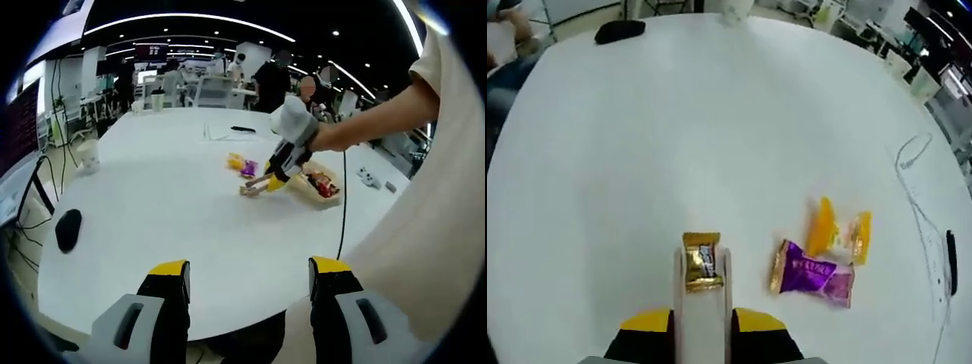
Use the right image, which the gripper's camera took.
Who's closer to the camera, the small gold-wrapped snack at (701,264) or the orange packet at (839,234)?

The small gold-wrapped snack.

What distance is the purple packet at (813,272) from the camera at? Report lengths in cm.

Approx. 14.3 cm.

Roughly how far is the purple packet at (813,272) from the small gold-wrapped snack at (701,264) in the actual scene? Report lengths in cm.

Approx. 8.6 cm.

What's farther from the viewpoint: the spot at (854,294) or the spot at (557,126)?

The spot at (557,126).

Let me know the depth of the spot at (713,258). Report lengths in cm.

Approx. 13.9 cm.

